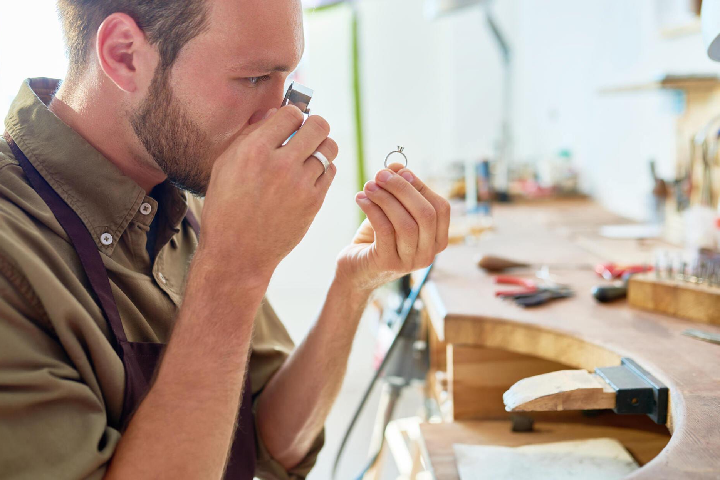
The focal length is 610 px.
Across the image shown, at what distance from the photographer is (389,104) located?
190 inches

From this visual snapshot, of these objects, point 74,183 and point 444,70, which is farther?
point 444,70

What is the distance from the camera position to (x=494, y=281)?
1309 millimetres

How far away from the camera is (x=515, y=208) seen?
2710 mm

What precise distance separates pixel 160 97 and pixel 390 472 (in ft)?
6.13

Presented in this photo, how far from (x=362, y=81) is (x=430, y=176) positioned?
1402 mm

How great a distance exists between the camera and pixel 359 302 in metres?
1.04

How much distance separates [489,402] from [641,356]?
290mm

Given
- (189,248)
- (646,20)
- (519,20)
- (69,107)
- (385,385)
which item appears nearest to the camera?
(69,107)

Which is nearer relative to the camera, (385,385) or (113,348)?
(113,348)

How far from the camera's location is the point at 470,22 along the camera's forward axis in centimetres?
433

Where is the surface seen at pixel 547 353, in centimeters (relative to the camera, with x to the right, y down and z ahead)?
(30, 18, 97)

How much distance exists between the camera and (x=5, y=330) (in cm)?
59

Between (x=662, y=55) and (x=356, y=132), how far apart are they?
178 cm

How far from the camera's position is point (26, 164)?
0.76 m

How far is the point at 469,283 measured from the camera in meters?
1.31

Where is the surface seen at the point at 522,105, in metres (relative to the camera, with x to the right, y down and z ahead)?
(1.20, -1.00, 4.48)

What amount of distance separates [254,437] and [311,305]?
357cm

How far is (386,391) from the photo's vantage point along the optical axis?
5.84ft

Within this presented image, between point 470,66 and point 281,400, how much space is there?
3.75 meters

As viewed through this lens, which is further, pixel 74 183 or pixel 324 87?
pixel 324 87

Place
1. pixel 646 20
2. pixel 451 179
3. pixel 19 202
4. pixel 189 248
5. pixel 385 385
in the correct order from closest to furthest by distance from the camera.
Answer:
pixel 19 202 < pixel 189 248 < pixel 385 385 < pixel 646 20 < pixel 451 179

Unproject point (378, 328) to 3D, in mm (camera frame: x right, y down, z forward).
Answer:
(64, 313, 2134)
